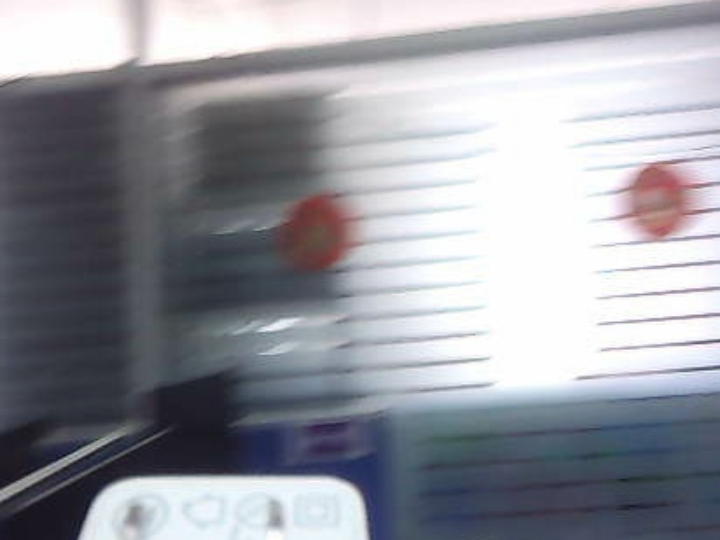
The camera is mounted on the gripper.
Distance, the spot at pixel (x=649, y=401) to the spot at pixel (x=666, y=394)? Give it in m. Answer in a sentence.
The direct distance between the spot at pixel (x=649, y=401) and the spot at pixel (x=666, y=394) works out to 0.042 m.
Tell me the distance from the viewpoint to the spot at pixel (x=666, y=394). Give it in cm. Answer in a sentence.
From the viewpoint of this photo, the spot at pixel (x=666, y=394) is 183.4 cm away.
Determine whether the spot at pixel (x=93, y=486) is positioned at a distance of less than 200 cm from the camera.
yes
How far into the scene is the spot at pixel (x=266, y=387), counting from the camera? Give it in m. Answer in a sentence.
In camera coordinates, the spot at pixel (x=266, y=387) has a depth of 1.897 m.
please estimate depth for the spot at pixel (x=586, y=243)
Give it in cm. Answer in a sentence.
Seen from the camera, the spot at pixel (x=586, y=243) lies at a depth of 187.7 cm.
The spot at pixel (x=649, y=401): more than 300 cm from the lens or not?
no
